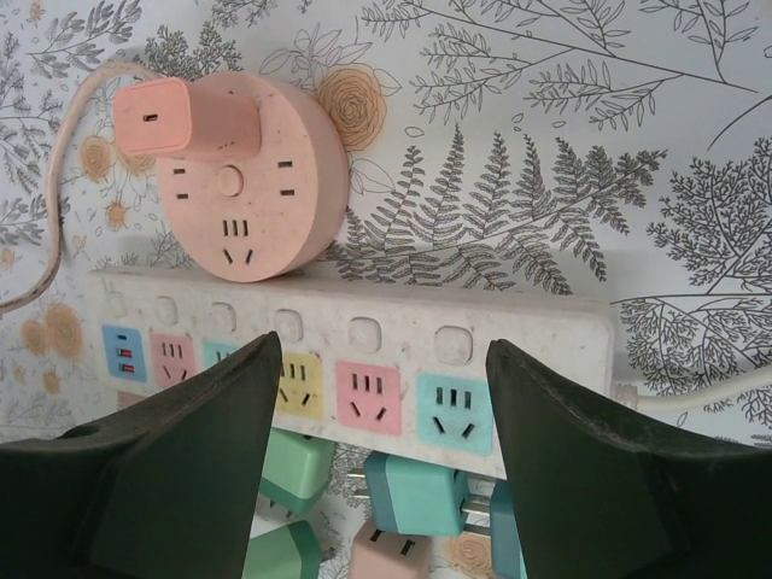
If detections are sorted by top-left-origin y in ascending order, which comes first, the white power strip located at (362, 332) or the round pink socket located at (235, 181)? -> the round pink socket
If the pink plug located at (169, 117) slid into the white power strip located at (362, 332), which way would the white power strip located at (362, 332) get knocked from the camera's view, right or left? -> right
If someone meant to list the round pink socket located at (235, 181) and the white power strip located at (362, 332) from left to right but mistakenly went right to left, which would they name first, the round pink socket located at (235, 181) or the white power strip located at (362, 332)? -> the white power strip
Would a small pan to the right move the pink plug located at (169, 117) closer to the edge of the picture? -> yes
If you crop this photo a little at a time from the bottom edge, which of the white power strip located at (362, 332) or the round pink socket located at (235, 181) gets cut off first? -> the white power strip
